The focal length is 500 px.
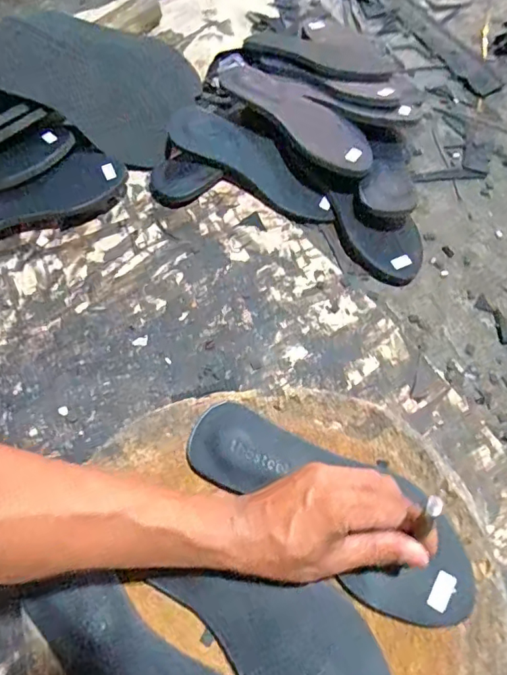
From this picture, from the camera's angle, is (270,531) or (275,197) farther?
(275,197)

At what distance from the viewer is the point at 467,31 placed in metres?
0.80

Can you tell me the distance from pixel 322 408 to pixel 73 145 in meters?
0.46

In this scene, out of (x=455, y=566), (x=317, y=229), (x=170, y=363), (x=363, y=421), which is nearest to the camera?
(x=455, y=566)

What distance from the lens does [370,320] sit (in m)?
0.56

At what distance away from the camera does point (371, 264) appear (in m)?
0.60

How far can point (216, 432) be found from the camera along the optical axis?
428 mm

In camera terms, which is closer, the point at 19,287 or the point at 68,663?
the point at 68,663

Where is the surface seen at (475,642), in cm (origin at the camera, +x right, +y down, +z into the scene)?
(15.9, 21.9, 36.2)

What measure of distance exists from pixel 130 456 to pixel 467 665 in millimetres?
299

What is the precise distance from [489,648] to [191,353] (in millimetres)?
370

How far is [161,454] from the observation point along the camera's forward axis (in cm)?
43.5

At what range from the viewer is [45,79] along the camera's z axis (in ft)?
2.28

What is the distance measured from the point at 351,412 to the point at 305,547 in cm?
14.0

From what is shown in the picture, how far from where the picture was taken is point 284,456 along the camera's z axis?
1.377 ft

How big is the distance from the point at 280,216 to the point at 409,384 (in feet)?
0.86

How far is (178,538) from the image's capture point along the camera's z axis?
1.071 feet

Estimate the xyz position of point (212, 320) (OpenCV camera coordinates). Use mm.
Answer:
(-47, -19, 572)

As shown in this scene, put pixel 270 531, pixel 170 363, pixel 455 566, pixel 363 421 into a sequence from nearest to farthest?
pixel 270 531 < pixel 455 566 < pixel 363 421 < pixel 170 363

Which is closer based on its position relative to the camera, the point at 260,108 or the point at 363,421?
the point at 363,421

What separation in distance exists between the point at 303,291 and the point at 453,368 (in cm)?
18.6

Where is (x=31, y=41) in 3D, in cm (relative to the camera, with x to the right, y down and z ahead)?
(-29.3, -39.3, 66.7)

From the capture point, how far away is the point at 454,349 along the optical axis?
56.2 centimetres
